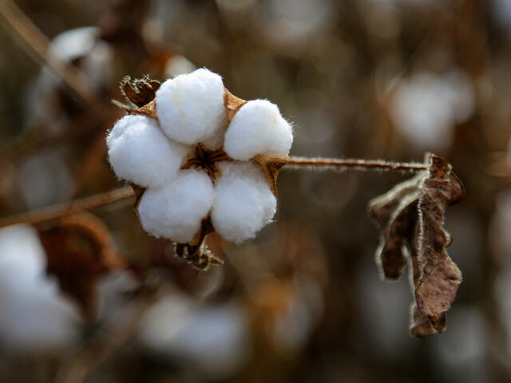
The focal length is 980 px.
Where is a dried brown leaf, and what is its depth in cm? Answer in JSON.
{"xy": [421, 241], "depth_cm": 36.8}
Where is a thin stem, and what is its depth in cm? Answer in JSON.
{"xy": [352, 163], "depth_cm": 36.8}
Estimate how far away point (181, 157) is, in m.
0.356
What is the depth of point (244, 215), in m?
0.345
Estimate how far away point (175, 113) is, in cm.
34.7
